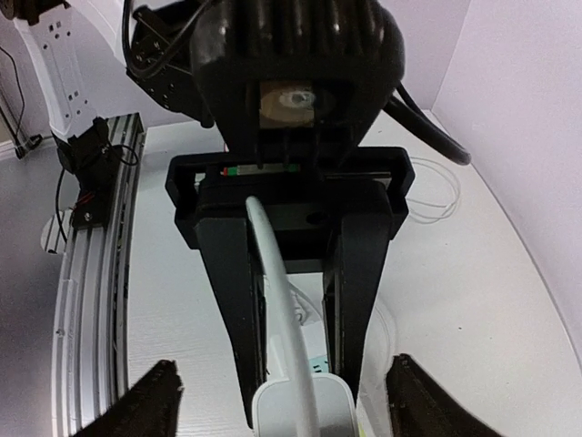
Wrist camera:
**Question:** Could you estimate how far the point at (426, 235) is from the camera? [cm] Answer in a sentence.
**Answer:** The camera is separated from the point at (426, 235) by 49.6cm.

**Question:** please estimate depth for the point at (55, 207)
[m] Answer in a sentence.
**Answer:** The z-distance from the camera to the point at (55, 207) is 0.476m.

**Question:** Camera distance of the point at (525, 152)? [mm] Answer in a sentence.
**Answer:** The point at (525, 152) lies at roughly 486mm from the camera.

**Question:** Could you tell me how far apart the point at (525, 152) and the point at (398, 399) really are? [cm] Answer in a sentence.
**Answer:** The point at (398, 399) lies at a distance from the point at (525, 152) of about 62.7cm.

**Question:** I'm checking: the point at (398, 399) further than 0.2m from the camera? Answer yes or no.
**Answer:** no

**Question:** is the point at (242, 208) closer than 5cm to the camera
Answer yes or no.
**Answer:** no

